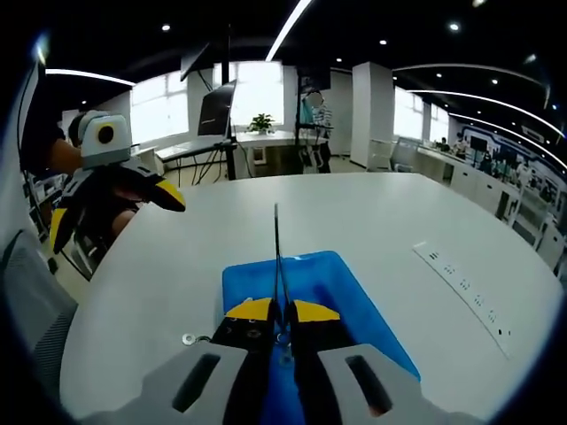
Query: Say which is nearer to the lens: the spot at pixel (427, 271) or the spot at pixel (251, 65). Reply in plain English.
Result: The spot at pixel (427, 271) is nearer the lens.
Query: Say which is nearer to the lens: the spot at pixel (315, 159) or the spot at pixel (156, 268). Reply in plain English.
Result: The spot at pixel (156, 268) is nearer the lens.
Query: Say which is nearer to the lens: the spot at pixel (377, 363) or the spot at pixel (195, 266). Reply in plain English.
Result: The spot at pixel (377, 363) is nearer the lens.
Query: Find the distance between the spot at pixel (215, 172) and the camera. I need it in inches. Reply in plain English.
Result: Roughly 134.5 in from the viewpoint.
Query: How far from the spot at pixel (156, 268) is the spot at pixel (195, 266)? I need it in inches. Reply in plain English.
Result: My estimate is 2.7 in.
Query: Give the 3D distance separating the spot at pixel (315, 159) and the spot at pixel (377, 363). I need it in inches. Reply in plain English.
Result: I get 89.7 in.
